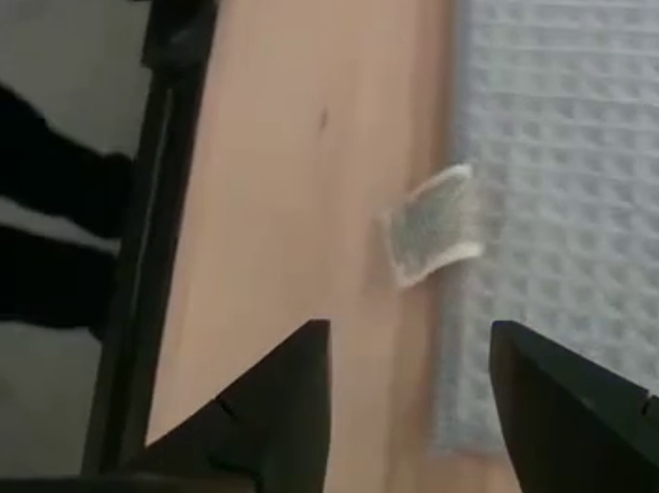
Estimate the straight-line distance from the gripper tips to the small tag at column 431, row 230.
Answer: 2.2 inches.
